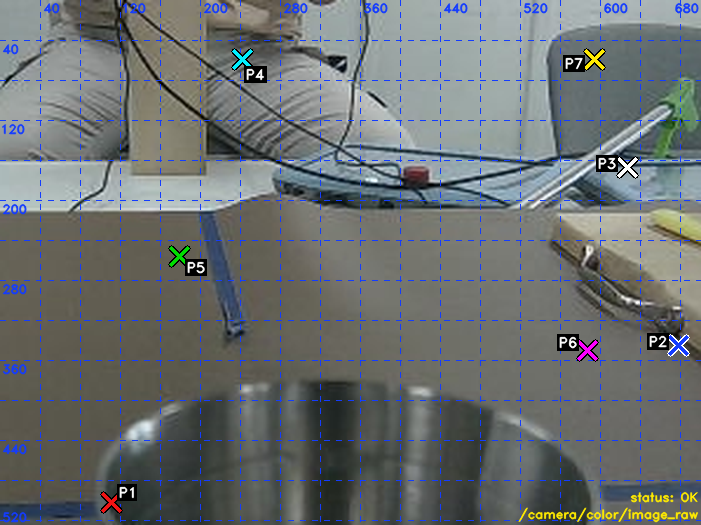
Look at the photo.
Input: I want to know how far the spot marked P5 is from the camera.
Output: The camera is 63.4 cm from the spot marked P5.
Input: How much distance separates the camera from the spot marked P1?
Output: Around 22.7 cm.
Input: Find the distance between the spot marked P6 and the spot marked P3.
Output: Approximately 84.3 cm.
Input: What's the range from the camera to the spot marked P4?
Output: Around 170.8 cm.
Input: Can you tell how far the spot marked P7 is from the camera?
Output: It's about 217.1 cm away.
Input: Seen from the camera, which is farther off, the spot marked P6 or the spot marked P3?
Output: The spot marked P3, it's more distant.
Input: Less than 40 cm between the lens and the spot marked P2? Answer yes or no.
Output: no
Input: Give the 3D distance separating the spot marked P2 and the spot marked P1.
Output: Straight line: 36.6 cm.
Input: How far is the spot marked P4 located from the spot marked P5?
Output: Approximately 112.2 cm.
